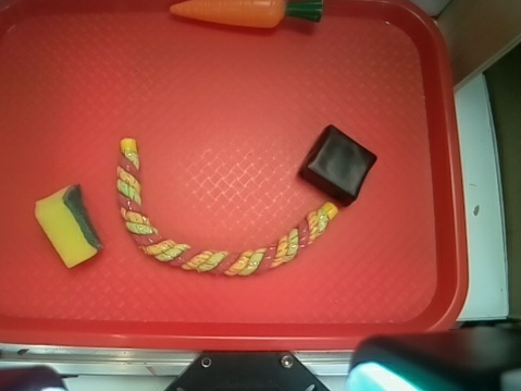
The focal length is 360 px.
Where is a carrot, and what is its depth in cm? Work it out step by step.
Pixel: (245, 7)
Endpoints: (170, 9), (321, 9)
Size in pixels = 321 - 170 = 151 px
Actual size ≈ 12.9 cm
Distance from the camera = focal length · actual size / size in pixels = 360 · 12.9 / 151 = 30.8 cm
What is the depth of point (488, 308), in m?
0.310
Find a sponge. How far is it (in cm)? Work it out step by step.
Pixel: (69, 224)
Endpoints: (54, 194), (86, 259)
Size in pixels = √((86 - 54)² + (259 - 194)²) = 72 px
Actual size ≈ 5.3 cm
Distance from the camera = focal length · actual size / size in pixels = 360 · 5.3 / 72 = 26.5 cm
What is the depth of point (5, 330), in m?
0.264
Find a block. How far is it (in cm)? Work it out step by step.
Pixel: (337, 163)
Endpoints: (311, 148), (362, 182)
Size in pixels = √((362 - 311)² + (182 - 148)²) = 61 px
Actual size ≈ 4.7 cm
Distance from the camera = focal length · actual size / size in pixels = 360 · 4.7 / 61 = 27.7 cm
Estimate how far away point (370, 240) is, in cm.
29.1
